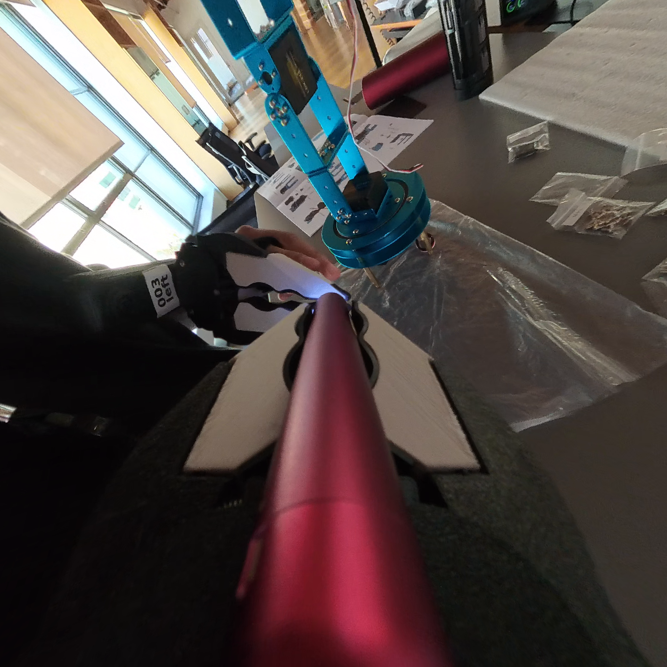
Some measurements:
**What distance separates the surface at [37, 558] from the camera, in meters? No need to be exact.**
0.15 meters.

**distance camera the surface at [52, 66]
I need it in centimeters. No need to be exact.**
299 centimeters.

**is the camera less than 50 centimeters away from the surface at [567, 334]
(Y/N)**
Y.

